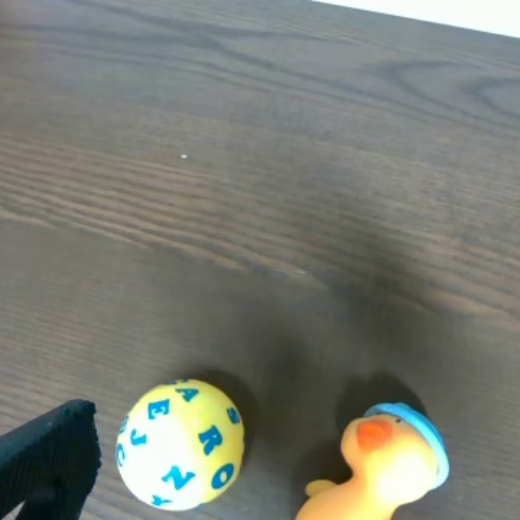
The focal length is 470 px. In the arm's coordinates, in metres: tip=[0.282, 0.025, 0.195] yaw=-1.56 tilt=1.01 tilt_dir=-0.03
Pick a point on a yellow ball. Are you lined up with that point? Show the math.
Yellow ball: at (182, 431)
Where the gripper would land if lowered straight down: (290, 504)
Gap right in the image ≈ -0.055 m
Gap up in the image ≈ 0.028 m
Image right, in the arm's axes = (cos(yaw), sin(yaw)) = (cos(-1.56), sin(-1.56)) = (0.011, -1.000)
Image up, in the arm's axes = (-sin(yaw), cos(yaw)) = (1.000, 0.011)
Move = gap right × image right + gap up × image up = -0.055 × (0.011, -1.000) + 0.028 × (1.000, 0.011) = (0.027, 0.055) m
Target = tip + move = (0.282, 0.025) + (0.027, 0.055) = (0.309, 0.080) m
Distance to move = √(0.027² + 0.055²) = 0.061 m
Lined up (within 0.02 m)? 0.061 ≥ 0.02, so no
